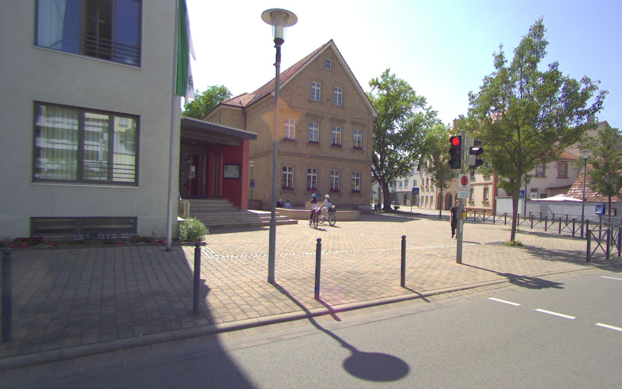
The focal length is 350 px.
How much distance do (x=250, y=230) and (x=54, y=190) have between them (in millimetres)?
5997

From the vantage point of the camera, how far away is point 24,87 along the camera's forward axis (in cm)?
871

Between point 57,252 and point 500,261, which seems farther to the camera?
point 500,261

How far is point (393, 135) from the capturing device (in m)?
40.0

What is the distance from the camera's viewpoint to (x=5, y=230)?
855cm

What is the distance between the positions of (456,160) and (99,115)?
976cm

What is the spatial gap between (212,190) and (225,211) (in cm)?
512

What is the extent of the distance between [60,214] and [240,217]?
679cm

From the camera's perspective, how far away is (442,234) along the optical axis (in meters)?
15.0

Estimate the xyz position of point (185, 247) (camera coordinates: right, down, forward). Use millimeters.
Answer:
(-3061, 1258, 8526)

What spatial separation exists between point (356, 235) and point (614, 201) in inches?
1109

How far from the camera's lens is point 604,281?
675 cm

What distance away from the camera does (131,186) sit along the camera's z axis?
9.91 m

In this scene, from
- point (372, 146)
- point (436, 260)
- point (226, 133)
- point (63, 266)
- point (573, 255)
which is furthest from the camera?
point (372, 146)

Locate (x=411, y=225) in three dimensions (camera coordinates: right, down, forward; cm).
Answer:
(564, 165, 1921)

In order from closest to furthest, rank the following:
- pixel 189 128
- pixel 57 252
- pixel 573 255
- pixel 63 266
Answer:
pixel 63 266, pixel 57 252, pixel 573 255, pixel 189 128

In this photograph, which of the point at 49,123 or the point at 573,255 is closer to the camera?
the point at 49,123

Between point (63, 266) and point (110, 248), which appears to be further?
point (110, 248)

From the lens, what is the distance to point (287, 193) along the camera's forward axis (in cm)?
3081

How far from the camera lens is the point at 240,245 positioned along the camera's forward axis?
31.0 feet

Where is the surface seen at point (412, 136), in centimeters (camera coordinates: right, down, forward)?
(1342, -738, 4549)

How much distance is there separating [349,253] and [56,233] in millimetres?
7677

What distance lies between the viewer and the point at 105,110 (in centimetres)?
970
